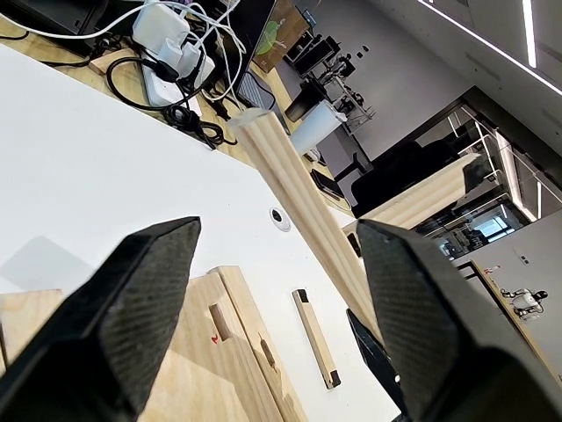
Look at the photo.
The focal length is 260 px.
Question: What depth does the camera see point (36, 118) at?
A: 0.16m B: 0.49m C: 0.09m D: 0.28m
Answer: D

Question: how far point (293, 313) from point (193, 142)
A: 0.33m B: 0.68m C: 0.16m D: 0.08m
Answer: A

Question: What depth would a depth sensor at the camera report for point (167, 55)?
A: 0.48m B: 0.75m C: 0.30m
Answer: A

